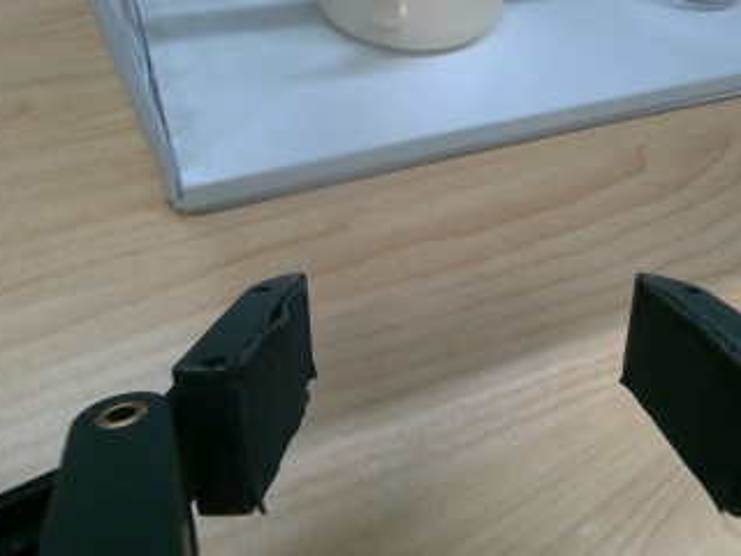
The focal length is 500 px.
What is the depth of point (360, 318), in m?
0.15
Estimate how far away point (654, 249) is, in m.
0.18
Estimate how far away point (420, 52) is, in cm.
21.1
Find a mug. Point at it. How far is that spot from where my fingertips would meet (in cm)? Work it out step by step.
Where the fingertips would meet: at (462, 311), depth: about 11.4 cm
Mug: at (397, 24), depth: about 21.6 cm
Forward = object depth - fingertip depth = 21.6 - 11.4 = 10.2 cm
Right of the fingertips: about -1.9 cm
Down from the fingertips: about -11.7 cm
Total distance = sqrt(forward^2 + right^2 + down^2) = sqrt(10.2^2 + (-1.9)^2 + (-11.7)^2) = 15.6 cm
